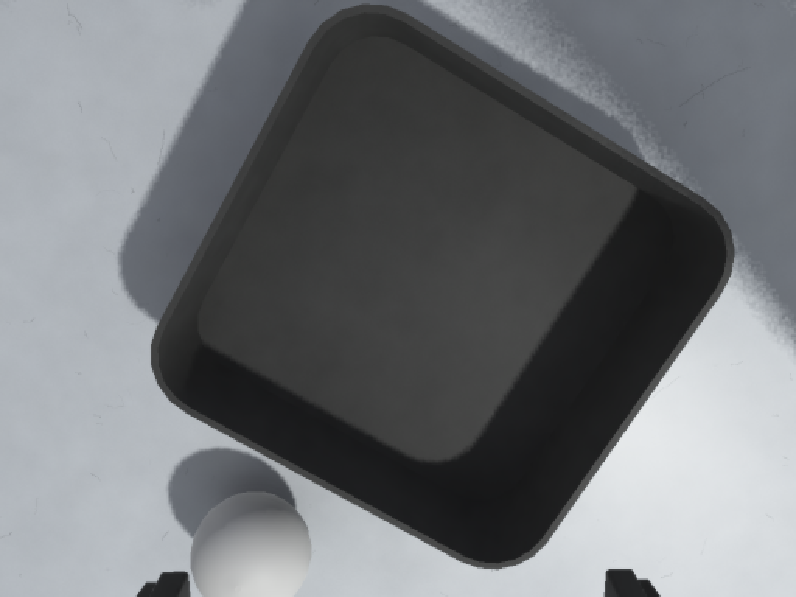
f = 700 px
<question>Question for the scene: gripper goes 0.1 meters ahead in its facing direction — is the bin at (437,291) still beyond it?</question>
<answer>Yes</answer>
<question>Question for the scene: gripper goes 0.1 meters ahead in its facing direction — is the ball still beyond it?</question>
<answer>Yes</answer>
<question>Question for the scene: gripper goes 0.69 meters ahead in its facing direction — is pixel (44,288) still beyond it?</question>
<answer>No</answer>
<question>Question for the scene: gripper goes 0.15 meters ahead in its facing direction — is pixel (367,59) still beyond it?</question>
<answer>Yes</answer>
